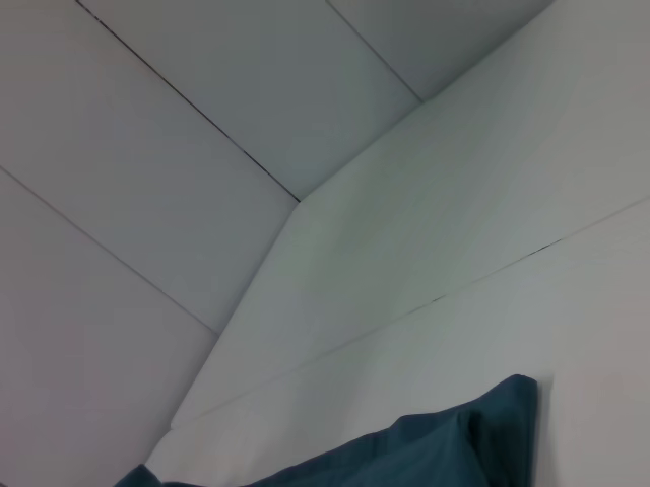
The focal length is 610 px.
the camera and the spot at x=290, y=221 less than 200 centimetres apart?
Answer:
Yes
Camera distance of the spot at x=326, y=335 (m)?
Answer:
The depth is 0.709 metres.
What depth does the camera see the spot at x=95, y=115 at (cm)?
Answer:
Estimated at 111.9 centimetres.
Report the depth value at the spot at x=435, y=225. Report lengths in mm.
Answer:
Its depth is about 685 millimetres.
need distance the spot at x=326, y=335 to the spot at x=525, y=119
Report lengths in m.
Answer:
Best guess: 0.334 metres.
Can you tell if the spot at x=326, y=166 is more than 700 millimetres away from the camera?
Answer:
Yes
